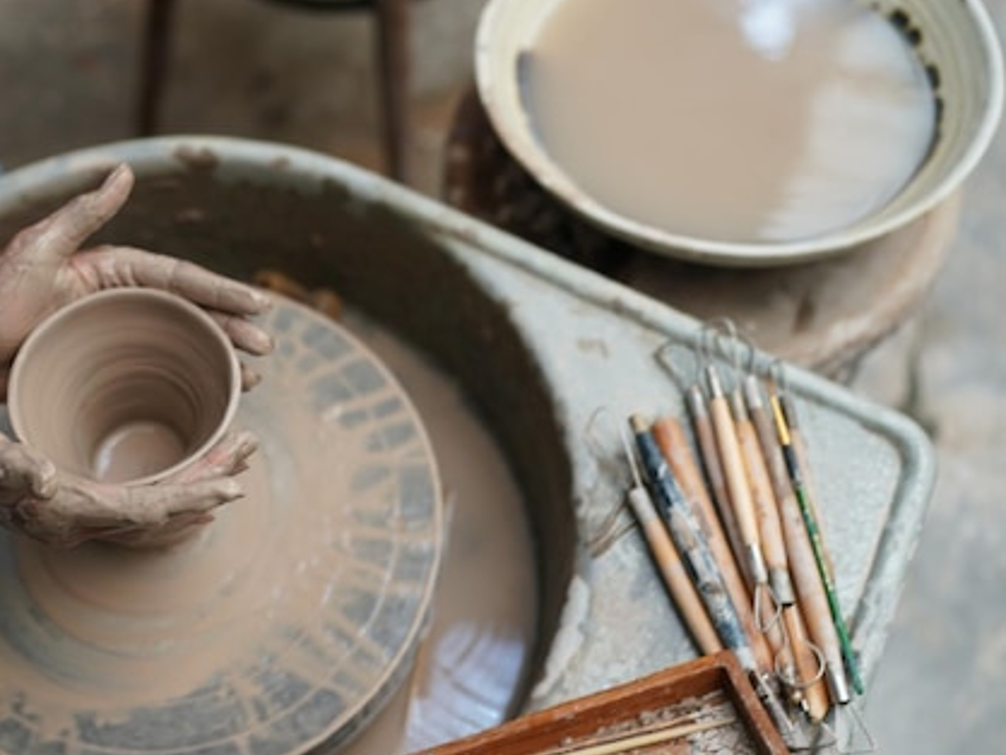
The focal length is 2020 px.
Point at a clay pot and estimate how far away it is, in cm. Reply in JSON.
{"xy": [123, 385], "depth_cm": 107.3}
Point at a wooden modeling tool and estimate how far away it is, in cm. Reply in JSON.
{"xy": [795, 559], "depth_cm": 101.3}
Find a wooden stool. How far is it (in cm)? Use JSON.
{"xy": [713, 294], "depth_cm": 119.2}
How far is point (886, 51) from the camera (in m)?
1.212
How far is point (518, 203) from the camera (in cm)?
124.7
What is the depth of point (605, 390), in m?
1.075
